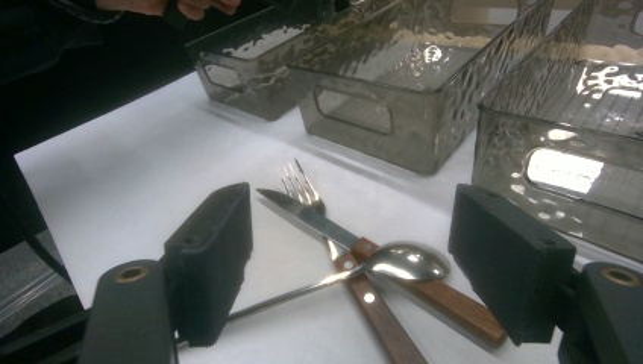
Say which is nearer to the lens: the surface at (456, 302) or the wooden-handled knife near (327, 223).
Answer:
surface at (456, 302)
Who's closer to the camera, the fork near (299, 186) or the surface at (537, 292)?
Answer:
surface at (537, 292)
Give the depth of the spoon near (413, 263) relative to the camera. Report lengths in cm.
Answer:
20
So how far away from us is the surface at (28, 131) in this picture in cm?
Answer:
81
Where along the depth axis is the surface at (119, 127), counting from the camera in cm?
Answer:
46
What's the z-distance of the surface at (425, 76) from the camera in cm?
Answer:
40
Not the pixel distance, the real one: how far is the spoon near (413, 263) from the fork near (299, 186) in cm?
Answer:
13
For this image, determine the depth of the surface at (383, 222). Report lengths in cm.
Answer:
24
